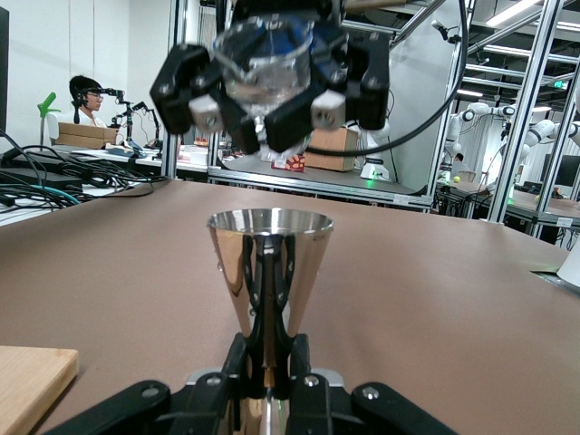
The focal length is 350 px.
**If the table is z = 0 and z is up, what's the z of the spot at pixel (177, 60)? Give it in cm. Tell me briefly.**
It's 22.7 cm up.

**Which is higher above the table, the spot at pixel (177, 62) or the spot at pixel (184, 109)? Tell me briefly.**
The spot at pixel (177, 62) is higher.

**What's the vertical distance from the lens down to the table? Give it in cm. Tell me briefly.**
It's 18.3 cm up.

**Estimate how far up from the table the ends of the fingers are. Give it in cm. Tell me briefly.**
The tips are 8.6 cm up.

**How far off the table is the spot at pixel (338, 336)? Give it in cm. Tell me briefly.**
Its height is 0.0 cm.

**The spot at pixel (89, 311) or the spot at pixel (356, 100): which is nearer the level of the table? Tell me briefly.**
The spot at pixel (89, 311) is lower.

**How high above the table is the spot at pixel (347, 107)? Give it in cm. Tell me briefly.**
Its height is 20.8 cm.

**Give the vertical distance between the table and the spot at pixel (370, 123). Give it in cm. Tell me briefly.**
Its height is 20.1 cm.

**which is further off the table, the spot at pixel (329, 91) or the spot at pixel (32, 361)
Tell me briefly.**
The spot at pixel (329, 91) is higher.

